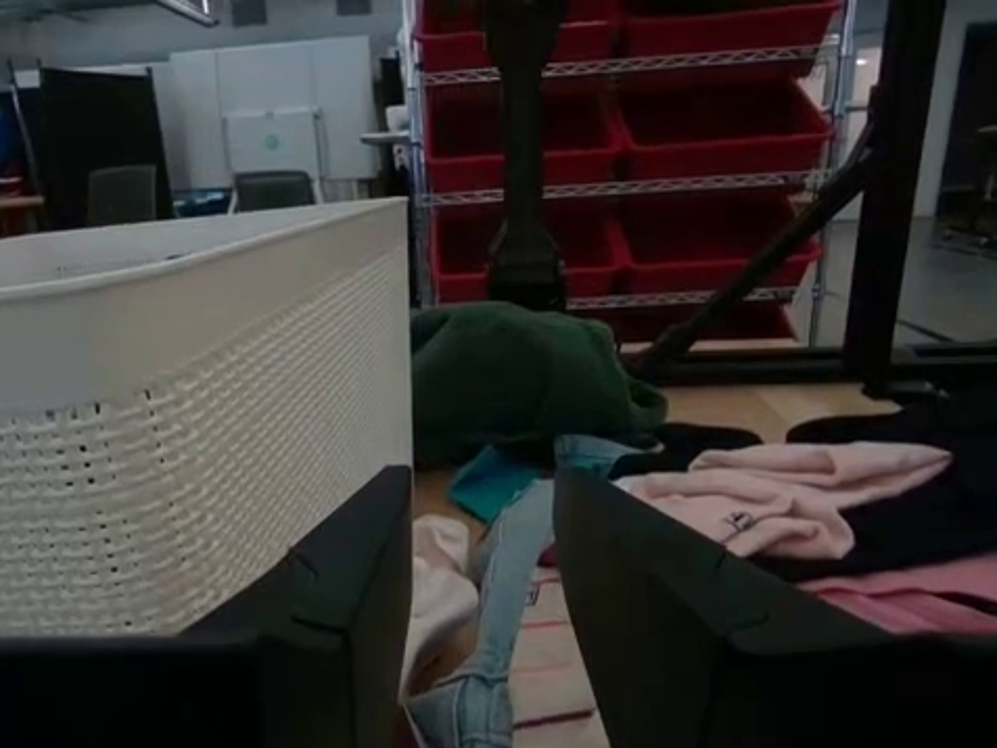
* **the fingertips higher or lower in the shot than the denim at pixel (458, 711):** higher
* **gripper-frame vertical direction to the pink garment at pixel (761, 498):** down
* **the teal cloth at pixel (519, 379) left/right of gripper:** right
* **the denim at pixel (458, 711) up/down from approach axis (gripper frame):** down: 5.7 inches
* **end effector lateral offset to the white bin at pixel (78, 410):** left: 3.2 inches
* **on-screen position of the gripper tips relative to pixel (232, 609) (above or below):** above
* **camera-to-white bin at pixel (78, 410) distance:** 5.4 inches
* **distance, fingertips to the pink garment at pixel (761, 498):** 6.4 inches
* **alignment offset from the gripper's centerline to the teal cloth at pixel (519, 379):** right: 2.3 inches, then down: 4.8 inches
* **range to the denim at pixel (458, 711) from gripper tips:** 6.8 inches
